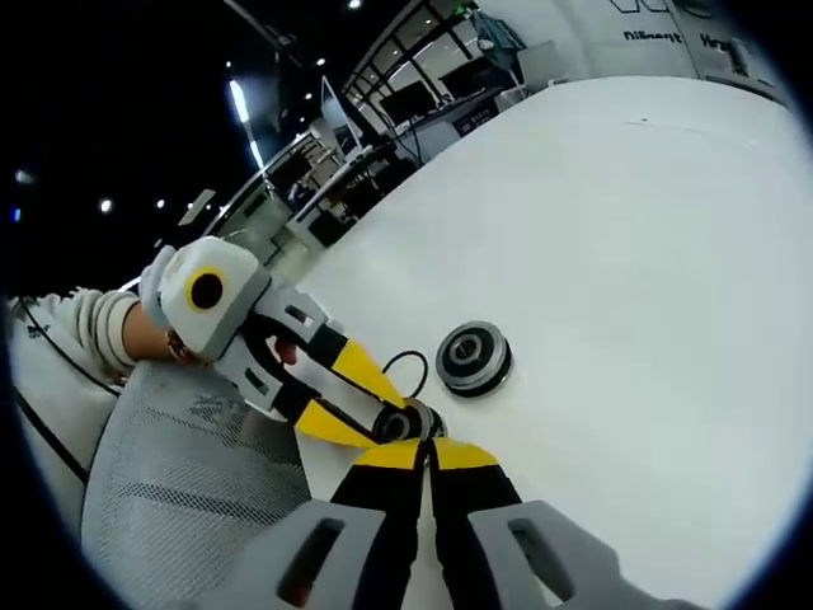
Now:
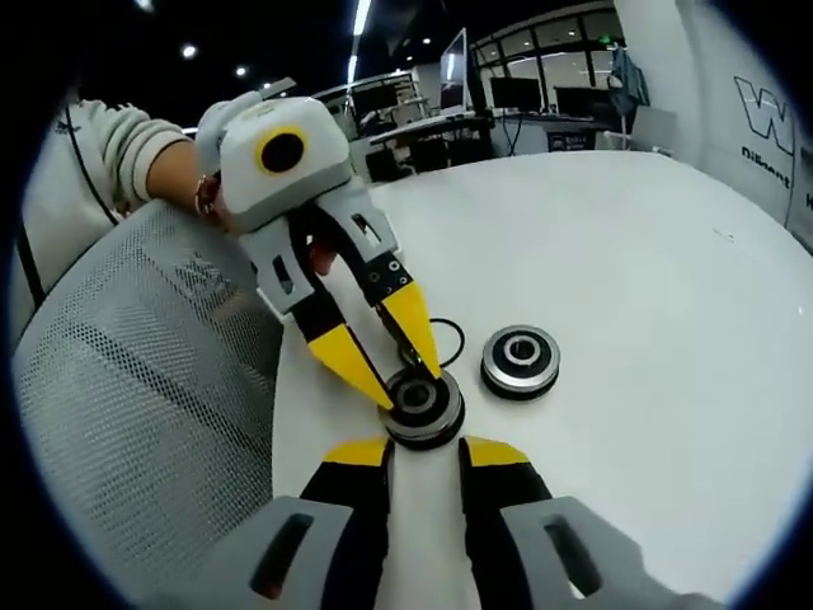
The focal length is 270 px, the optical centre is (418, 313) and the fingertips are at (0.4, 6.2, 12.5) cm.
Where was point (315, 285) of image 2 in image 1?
[283, 378]
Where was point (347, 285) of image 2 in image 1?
[311, 364]
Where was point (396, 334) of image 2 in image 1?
[360, 388]
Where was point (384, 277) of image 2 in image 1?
[325, 348]
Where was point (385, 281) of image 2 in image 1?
[327, 351]
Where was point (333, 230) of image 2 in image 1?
[276, 329]
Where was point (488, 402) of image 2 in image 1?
[461, 405]
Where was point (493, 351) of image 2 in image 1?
[443, 362]
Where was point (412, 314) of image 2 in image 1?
[361, 368]
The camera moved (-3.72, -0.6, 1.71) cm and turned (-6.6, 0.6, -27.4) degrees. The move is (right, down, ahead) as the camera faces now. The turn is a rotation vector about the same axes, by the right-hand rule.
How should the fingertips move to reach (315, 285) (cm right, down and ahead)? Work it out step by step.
In image 1: (283, 378)
Lens distortion: too large to triangulate
Depth: about 13.2 cm
Right of the camera: about -5.3 cm
Down from the camera: about -1.4 cm
Offset = (right, down, depth) - fingertips = (-5.3, -1.4, 13.2) - (0.4, 6.2, 12.5) = (-5.7, -7.6, 0.7) cm
Would the fingertips close on that exact spot? no
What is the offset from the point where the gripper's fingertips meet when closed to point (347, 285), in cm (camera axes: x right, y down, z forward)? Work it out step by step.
In image 1: (311, 364)
Lens distortion: too large to triangulate
Depth: about 25.3 cm
Right of the camera: about -6.8 cm
Down from the camera: about -2.7 cm
Offset = (right, down, depth) - fingertips = (-6.8, -2.7, 25.3) - (0.4, 6.2, 12.5) = (-7.2, -8.9, 12.8) cm
Would the fingertips close on that exact spot? no
